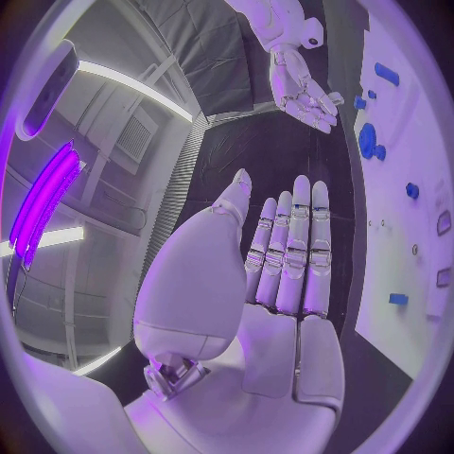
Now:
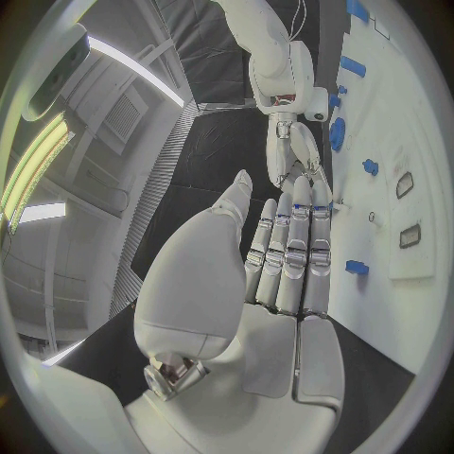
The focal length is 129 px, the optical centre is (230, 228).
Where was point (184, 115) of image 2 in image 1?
[195, 130]
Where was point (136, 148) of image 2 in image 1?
[150, 167]
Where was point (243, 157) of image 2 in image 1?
[257, 165]
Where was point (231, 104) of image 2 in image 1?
[240, 112]
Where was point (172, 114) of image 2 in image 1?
[182, 130]
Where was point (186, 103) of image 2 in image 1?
[195, 117]
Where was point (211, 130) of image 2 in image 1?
[223, 142]
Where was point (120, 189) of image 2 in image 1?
[137, 208]
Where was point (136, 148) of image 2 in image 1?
[150, 166]
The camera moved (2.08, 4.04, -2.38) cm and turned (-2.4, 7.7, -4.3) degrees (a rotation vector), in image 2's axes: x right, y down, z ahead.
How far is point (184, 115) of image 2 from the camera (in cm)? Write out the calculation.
Match in image 1: (195, 130)
Lens distortion: too large to triangulate
Depth by eye ≈ 152.4 cm
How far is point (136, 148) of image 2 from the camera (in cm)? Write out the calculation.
Match in image 1: (150, 166)
Lens distortion: too large to triangulate
Depth by eye ≈ 174.8 cm
